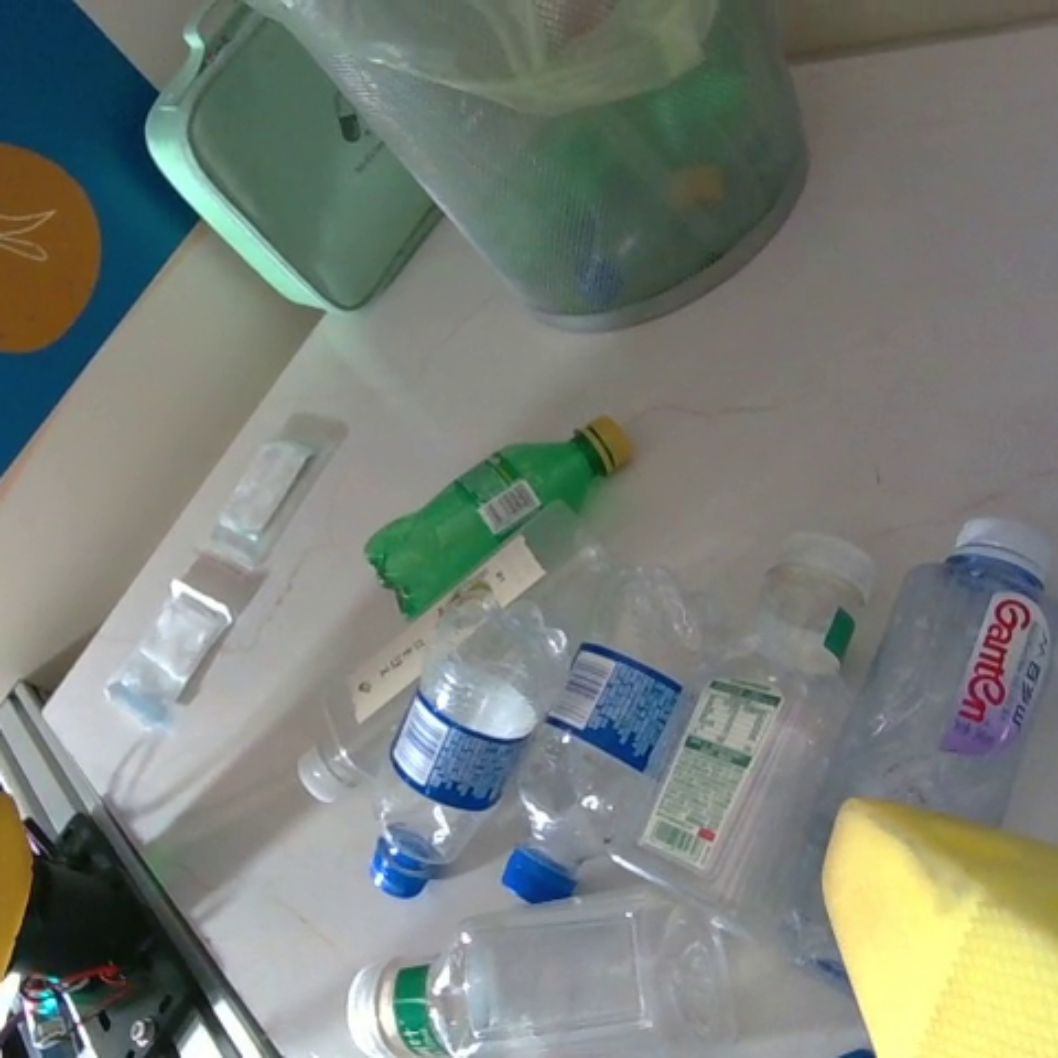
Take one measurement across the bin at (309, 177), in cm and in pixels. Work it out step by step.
Real size ≈ 23.5 cm
Edges: (185, 65), (395, 275)
Size in pixels = √((395 - 185)² + (275 - 65)²) = 297 px
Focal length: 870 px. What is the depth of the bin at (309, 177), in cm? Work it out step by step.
Distance from the camera = focal length · real size / size in pixels = 870 · 23.5 / 297 = 68.8 cm
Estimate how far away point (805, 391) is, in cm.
46.0
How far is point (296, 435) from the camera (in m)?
0.739
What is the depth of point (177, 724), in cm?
62.8
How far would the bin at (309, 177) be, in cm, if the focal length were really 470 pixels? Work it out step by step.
Distance from the camera = focal length · real size / size in pixels = 470 · 23.5 / 297 = 37.2 cm
